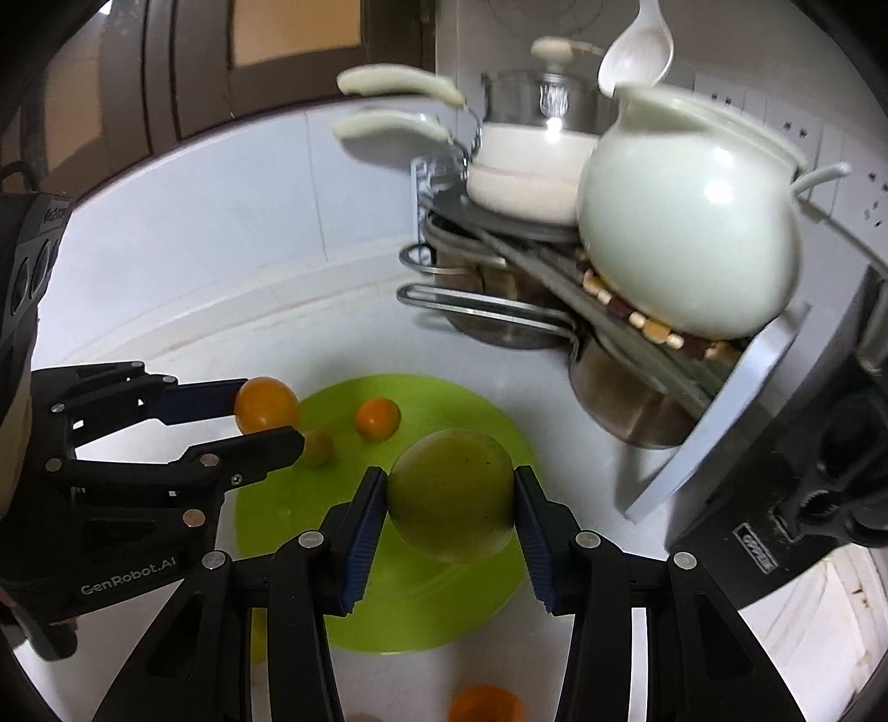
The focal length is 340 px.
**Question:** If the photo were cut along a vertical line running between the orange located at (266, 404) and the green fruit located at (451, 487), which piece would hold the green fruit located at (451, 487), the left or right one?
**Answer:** Right

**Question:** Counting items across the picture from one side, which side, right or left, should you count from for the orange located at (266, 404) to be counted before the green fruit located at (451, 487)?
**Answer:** Left

